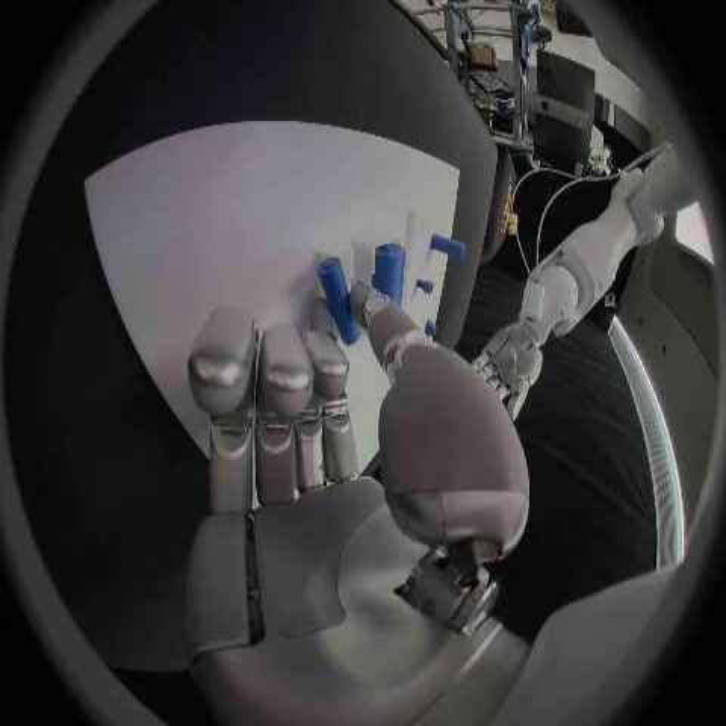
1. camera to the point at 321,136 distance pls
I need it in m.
0.090 m.
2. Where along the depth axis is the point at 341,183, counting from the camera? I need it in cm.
11.3 cm.
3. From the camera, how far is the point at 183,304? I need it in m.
0.074 m.
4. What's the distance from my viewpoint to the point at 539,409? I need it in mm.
896 mm.
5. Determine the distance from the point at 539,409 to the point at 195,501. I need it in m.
1.426 m.
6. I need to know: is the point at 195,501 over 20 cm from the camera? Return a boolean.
False
